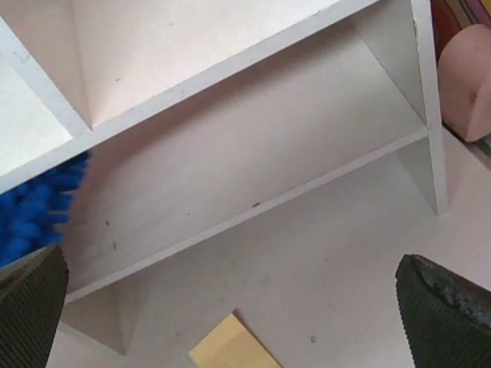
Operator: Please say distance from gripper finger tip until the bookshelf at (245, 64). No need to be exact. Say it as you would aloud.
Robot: Sixteen centimetres.
